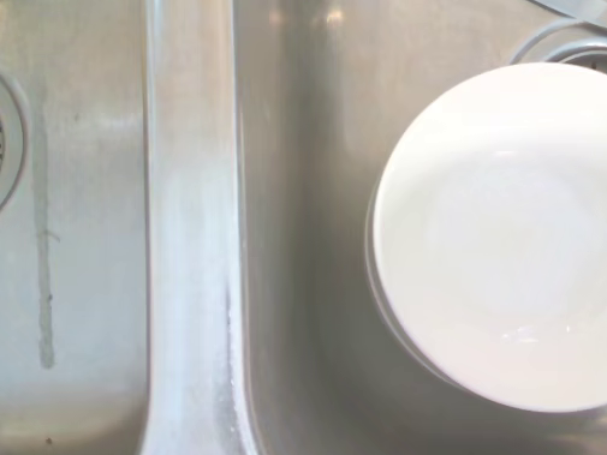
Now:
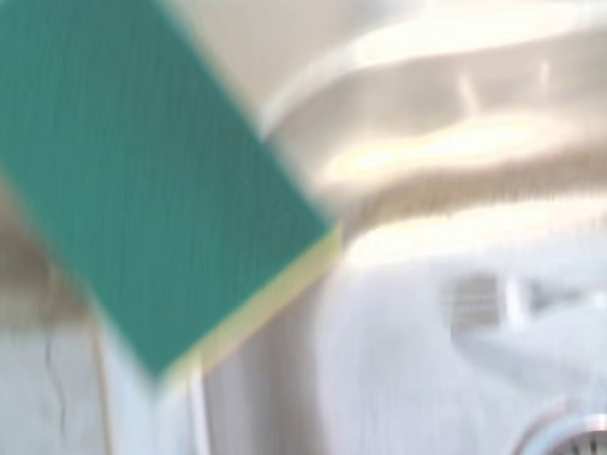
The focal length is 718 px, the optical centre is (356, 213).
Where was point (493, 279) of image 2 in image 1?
out of view
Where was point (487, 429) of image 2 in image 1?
[492, 33]
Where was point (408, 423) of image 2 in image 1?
[419, 19]
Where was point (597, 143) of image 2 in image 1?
out of view
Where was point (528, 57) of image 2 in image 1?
out of view
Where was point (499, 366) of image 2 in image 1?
out of view
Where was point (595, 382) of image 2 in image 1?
[601, 3]
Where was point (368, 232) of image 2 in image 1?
out of view
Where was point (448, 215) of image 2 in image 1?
out of view
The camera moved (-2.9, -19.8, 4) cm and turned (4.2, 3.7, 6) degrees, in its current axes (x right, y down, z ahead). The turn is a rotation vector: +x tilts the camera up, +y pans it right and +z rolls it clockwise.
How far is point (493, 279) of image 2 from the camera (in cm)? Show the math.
Match in image 1: out of view, so can't triangulate
Depth by eye ≈ 40.4 cm
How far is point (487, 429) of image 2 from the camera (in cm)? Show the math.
Match in image 1: (492, 33)
Lens distortion: small
Without the rotation = (492, 33) rotated by (-4.2, -3.7, -6) degrees = (426, 79)
Parallax in y = 79 - 429 = -350 px
Pixels from centre = 79 - 213 = -134 px
Depth = (focal length * move down - pixels from centre * move ahead) / parallax = (718 * (-19.8) - (-134) * 4) / (-350) = (-14216.4 - (-536)) / (-350) = -13680.4 / (-350) = 39.1 cm
